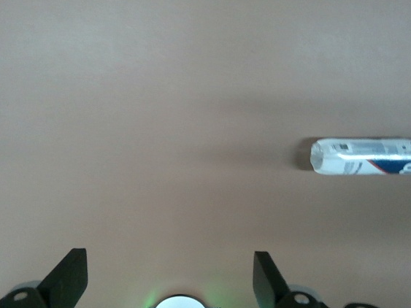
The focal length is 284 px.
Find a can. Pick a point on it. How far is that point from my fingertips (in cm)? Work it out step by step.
Where the fingertips would meet: pixel (170, 267), depth ≈ 16.4 cm
Can: pixel (365, 157), depth ≈ 55.3 cm
Ahead = object depth − fingertip depth = 55.3 − 16.4 = 38.9 cm
Right of the fingertips ≈ 35.9 cm
Down from the fingertips ≈ -6.9 cm
Straight-line distance = √(ahead² + right² + down²) = √(38.9² + 35.9² + (-6.9)²) = 53.4 cm
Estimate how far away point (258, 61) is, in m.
0.560
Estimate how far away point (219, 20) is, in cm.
53.6
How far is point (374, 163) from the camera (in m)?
0.556
